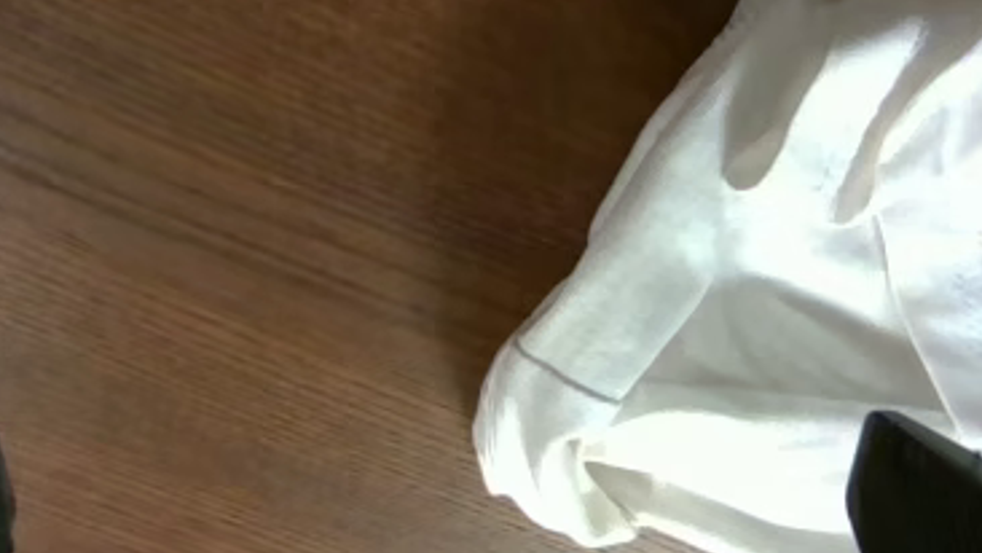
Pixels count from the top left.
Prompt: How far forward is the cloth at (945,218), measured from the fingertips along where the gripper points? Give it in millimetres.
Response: 76 mm along the approach axis.

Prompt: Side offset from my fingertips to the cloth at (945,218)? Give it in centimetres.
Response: It's 9.9 cm to the right.

